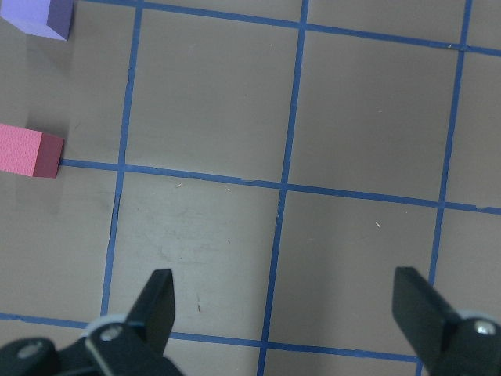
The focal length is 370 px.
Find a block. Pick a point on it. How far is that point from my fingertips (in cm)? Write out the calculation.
Where the fingertips would meet: pixel (283, 275), depth ≈ 15.9 cm
Block: pixel (30, 153), depth ≈ 47.0 cm
Forward = object depth − fingertip depth = 47.0 − 15.9 = 31.1 cm
Right of the fingertips ≈ -30.3 cm
Down from the fingertips ≈ -8.2 cm
Total distance = √(forward² + right² + down²) = √(31.1² + (-30.3)² + (-8.2)²) = 44.2 cm
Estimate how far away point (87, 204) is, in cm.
53.2
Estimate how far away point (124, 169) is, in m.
0.533
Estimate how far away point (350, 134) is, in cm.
54.3
